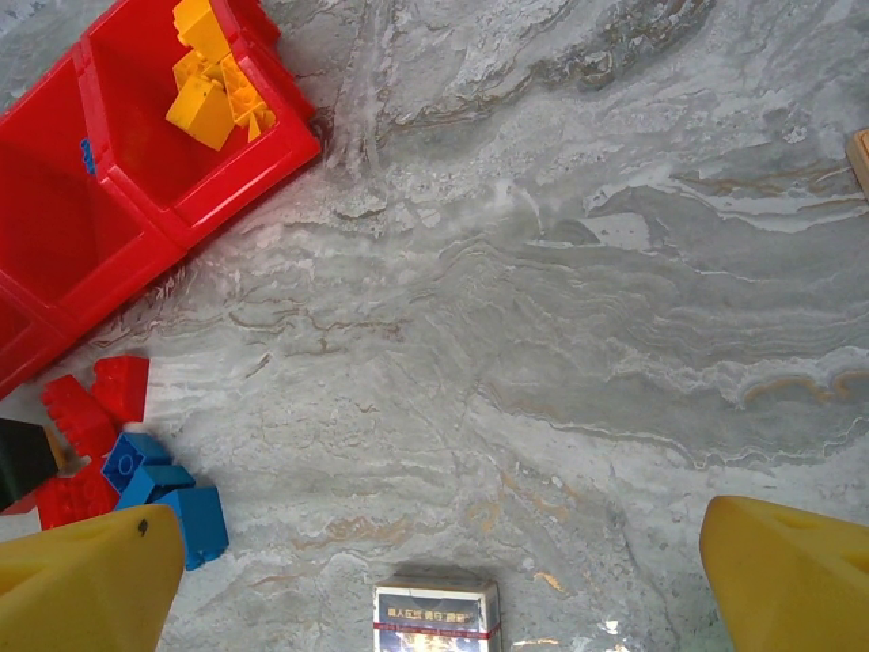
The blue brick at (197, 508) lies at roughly 32.0 cm from the camera.
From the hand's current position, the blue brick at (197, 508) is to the left.
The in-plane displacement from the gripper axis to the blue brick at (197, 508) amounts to 14.6 cm to the left and 16.5 cm down.
